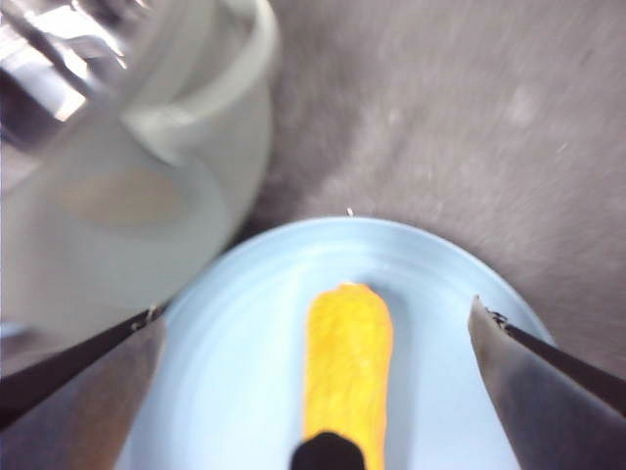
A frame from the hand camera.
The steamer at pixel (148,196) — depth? Roughly 0.176 metres
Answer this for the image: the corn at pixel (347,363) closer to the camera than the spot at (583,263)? Yes
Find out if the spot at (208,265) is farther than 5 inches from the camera Yes
